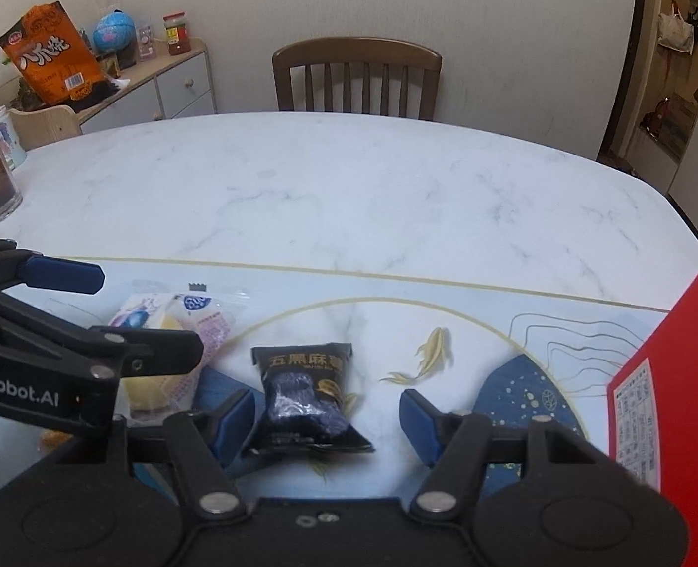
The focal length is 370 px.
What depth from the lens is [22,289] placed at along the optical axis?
0.240 meters

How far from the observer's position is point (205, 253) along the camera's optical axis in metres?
0.268

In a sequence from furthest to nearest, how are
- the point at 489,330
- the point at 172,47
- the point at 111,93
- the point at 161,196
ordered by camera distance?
the point at 172,47 > the point at 111,93 > the point at 161,196 > the point at 489,330

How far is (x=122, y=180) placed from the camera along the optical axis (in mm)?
359

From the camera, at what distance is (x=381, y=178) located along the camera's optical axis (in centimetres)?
34.5

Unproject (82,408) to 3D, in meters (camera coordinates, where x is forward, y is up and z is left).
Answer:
(0.074, -0.032, 0.070)

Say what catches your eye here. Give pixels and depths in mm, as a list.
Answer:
- black packet (311, 393): 156 mm

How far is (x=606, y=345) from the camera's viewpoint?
0.215 meters

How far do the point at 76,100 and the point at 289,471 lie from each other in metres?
0.753

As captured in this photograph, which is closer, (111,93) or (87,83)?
(87,83)

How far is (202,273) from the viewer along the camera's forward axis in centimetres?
25.3

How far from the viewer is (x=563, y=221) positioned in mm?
316

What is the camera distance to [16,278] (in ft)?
0.447

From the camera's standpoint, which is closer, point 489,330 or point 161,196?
point 489,330

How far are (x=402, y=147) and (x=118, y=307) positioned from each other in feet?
1.083

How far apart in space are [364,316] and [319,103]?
937 mm

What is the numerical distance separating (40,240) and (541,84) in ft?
4.009

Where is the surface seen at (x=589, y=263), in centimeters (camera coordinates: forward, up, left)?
(27.4, 2.2, -21.2)
